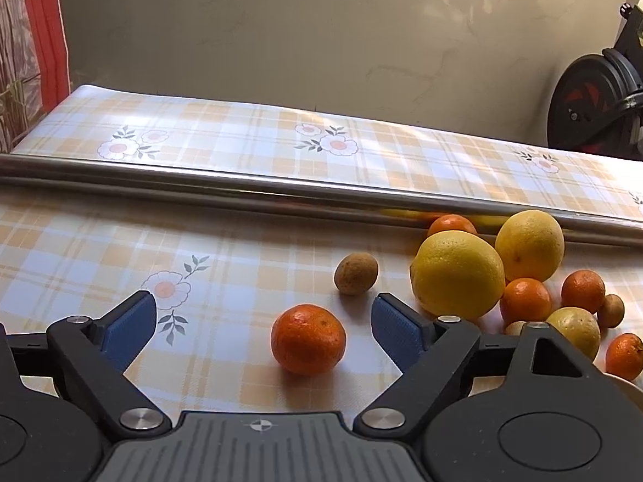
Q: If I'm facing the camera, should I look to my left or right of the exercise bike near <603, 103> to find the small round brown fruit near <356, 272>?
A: right
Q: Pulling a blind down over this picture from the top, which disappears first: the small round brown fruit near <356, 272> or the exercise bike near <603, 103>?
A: the exercise bike
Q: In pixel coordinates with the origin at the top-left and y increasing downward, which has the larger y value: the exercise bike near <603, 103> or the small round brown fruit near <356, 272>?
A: the small round brown fruit
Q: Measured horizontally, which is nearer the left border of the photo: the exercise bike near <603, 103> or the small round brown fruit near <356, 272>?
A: the small round brown fruit
